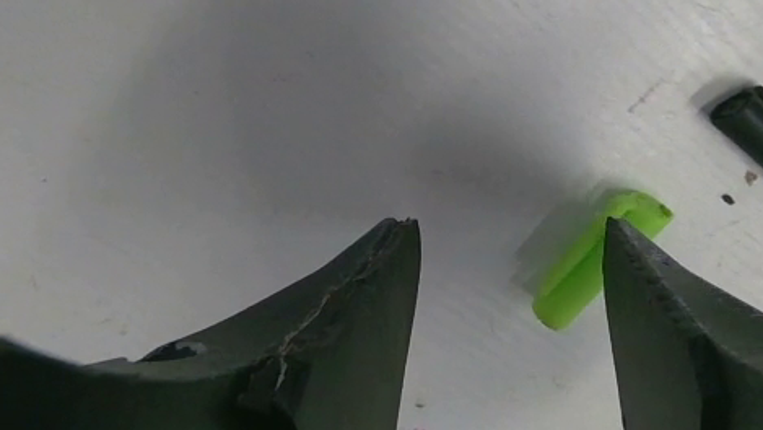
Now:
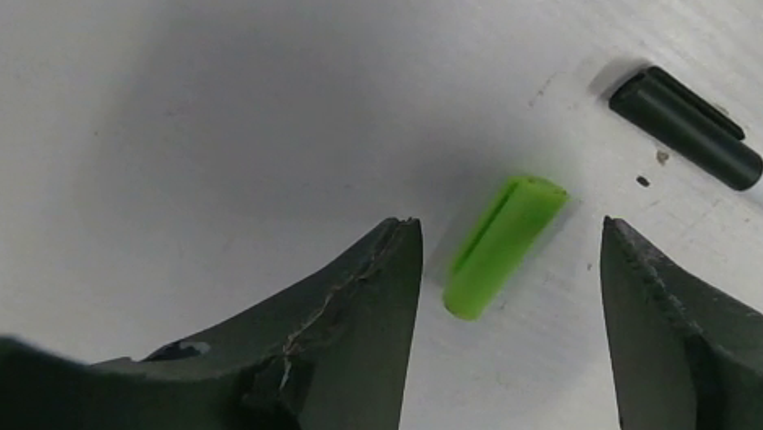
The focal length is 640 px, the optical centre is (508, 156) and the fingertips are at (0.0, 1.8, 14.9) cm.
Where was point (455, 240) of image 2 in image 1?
[553, 248]
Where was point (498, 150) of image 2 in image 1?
[591, 154]
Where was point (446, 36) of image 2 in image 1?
[556, 34]
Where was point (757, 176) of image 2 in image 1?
out of view
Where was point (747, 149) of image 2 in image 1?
out of view
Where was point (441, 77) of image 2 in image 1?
[535, 74]
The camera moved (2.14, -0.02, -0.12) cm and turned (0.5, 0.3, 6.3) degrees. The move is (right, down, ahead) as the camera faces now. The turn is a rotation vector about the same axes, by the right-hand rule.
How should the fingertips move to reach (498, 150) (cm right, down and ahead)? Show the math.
Same point in image 1: (591, 154)
Lens distortion: small
With the camera's turn undone = (591, 154) rotated by (-0.5, -0.3, -6.3) degrees = (587, 151)
Parallax in x = 587 - 498 = 89 px
Pixels from centre = 587 - 508 = 79 px
Depth = (focal length * move right - pixels from centre * move ahead) / parallax = (640 * 2.14 - 79 * (-0.12)) / 89 = (1369.6 - (-9.48)) / 89 = 1379.08 / 89 = 15.5 cm
Right of the camera = (x - centre x) * depth / focal length = (498 - 508) * 15.5 / 640 = -0.2 cm
Down from the camera = (y - centre y) * depth / focal length = (150 - 156) * 15.5 / 640 = -0.1 cm
From the fingertips = (right, down, depth) - fingertips = (-0.2, -0.1, 15.5) - (0.0, 1.8, 14.9) = (-0.2, -1.9, 0.6) cm
If I closed now, would that point be between the fingertips? no
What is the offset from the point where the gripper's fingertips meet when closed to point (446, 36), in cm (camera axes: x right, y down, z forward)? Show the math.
Same point in image 1: (556, 34)
Lens distortion: small
With the camera's turn undone = (556, 34) rotated by (-0.5, -0.3, -6.3) degrees = (539, 35)
Parallax in x = 539 - 446 = 93 px
Pixels from centre = 539 - 508 = 31 px
Depth = (focal length * move right - pixels from centre * move ahead) / parallax = (640 * 2.14 - 31 * (-0.12)) / 93 = (1369.6 - (-3.72)) / 93 = 1373.32 / 93 = 14.8 cm
Right of the camera = (x - centre x) * depth / focal length = (446 - 508) * 14.8 / 640 = -1.4 cm
Down from the camera = (y - centre y) * depth / focal length = (36 - 156) * 14.8 / 640 = -2.8 cm
From the fingertips = (right, down, depth) - fingertips = (-1.4, -2.8, 14.8) - (0.0, 1.8, 14.9) = (-1.4, -4.6, -0.1) cm
If I closed now, would that point be between the fingertips? no
